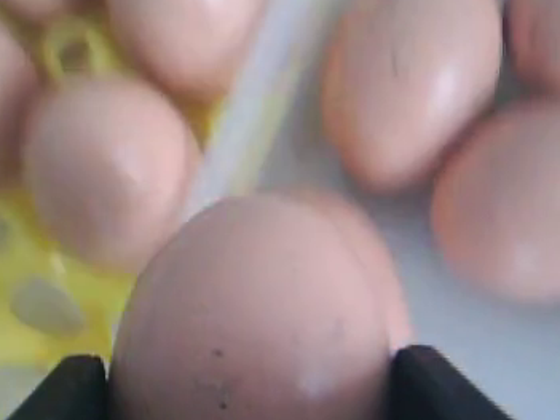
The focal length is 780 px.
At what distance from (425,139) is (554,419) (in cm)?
8.4

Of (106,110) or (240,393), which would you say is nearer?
(240,393)

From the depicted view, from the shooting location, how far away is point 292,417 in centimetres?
10.6

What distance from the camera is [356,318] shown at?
11.4 cm

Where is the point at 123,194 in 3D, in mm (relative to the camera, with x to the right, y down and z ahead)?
(-35, -4, 173)

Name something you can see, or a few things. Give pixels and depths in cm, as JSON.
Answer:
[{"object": "speckled egg", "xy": [249, 380], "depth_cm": 10.6}]

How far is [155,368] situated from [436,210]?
0.369 feet

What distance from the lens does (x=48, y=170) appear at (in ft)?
0.57

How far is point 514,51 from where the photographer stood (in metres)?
0.20

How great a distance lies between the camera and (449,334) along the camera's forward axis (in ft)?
0.73

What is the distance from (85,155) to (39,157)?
1.3cm

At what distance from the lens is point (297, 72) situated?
8.87 inches

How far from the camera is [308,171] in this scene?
0.23 m

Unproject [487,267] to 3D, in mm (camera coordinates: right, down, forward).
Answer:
(50, 14, 194)

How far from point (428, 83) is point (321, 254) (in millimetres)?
86

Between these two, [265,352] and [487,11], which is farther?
[487,11]

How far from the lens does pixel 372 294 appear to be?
0.12 m

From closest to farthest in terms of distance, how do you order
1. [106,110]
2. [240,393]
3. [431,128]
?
1. [240,393]
2. [106,110]
3. [431,128]
